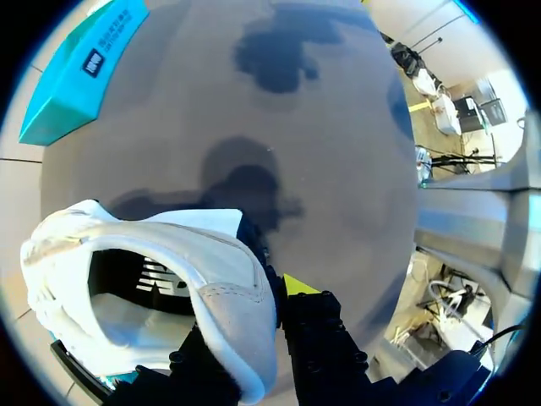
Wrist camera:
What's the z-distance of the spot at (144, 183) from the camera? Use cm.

Roughly 21.7 cm

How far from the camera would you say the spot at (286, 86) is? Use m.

Roughly 0.229 m

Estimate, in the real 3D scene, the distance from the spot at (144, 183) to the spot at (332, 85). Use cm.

Roughly 33.7 cm

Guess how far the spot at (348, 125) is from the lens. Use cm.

Roughly 24.5 cm

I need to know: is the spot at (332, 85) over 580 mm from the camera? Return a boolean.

False

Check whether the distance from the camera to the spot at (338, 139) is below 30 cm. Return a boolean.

True

